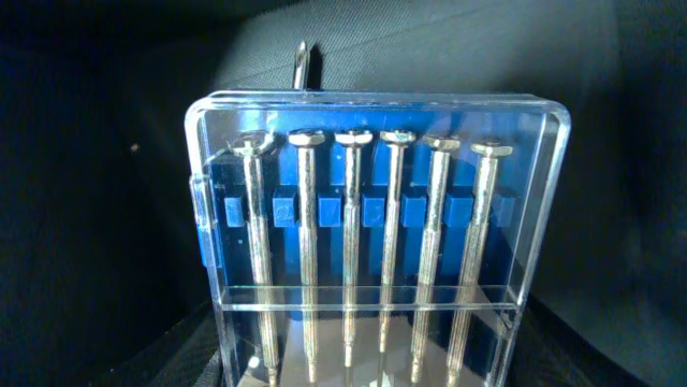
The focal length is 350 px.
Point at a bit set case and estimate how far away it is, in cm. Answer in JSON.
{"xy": [373, 194], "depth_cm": 6.8}
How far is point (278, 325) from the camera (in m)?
0.08
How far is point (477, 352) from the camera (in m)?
0.07
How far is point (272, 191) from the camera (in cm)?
6.8
